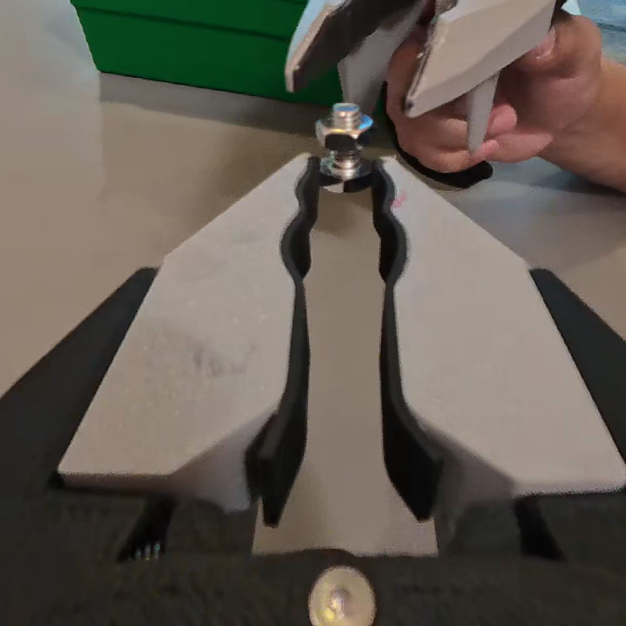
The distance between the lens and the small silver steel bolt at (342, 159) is 138 mm.
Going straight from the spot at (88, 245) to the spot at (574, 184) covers 289 mm.
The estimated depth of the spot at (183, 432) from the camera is 73 mm.
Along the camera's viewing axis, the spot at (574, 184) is 339 mm out.
